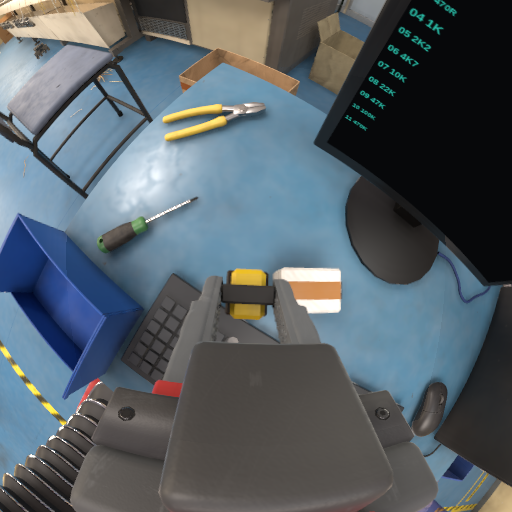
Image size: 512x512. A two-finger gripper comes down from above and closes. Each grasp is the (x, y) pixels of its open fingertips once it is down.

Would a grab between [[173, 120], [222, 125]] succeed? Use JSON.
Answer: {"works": false, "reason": "too_narrow"}

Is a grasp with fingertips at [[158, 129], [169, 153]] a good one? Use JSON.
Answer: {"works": false, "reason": "slips"}

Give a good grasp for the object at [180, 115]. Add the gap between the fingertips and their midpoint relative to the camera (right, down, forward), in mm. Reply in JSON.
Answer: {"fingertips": [[208, 103], [221, 135]], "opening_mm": 80, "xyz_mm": [-69, -227, 351]}

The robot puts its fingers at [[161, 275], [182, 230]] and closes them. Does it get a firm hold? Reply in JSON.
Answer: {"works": false, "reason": "misses"}

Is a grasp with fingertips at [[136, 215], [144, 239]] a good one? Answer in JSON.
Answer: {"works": true}

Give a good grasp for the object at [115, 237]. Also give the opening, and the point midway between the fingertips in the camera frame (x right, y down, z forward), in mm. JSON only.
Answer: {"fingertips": [[144, 210], [153, 235]], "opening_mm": 42, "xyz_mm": [-152, -47, 319]}

